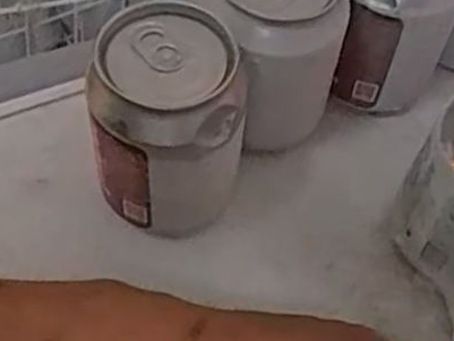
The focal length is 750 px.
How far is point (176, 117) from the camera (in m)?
0.299
